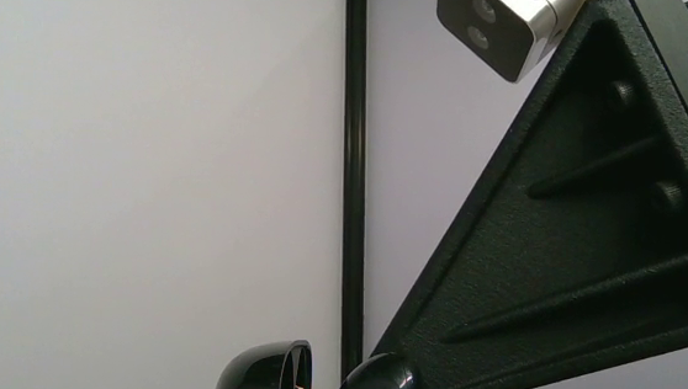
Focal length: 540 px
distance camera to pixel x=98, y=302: 65 cm
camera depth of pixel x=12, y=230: 59 cm
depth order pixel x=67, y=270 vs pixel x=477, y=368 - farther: pixel x=67, y=270
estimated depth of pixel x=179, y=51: 75 cm
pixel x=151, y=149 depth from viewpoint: 71 cm
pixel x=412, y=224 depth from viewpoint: 90 cm
